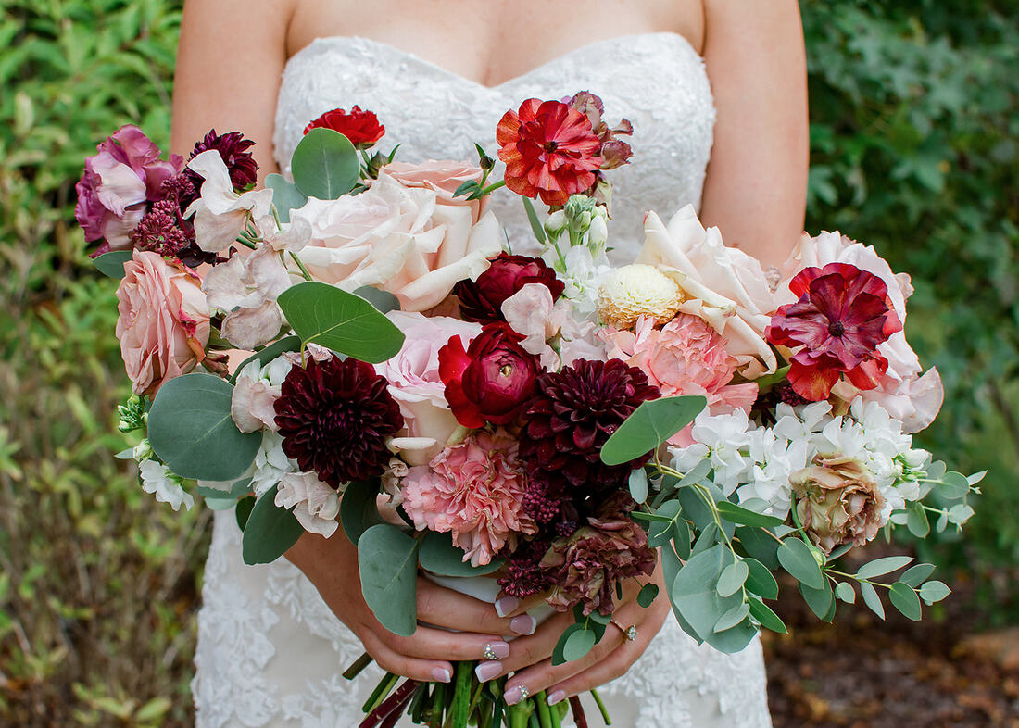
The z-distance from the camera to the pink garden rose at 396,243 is 71.6 cm.
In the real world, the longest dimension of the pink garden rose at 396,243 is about 11.4 cm.
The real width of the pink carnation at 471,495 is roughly 7.0 cm.
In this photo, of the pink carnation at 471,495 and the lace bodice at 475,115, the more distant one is the lace bodice.
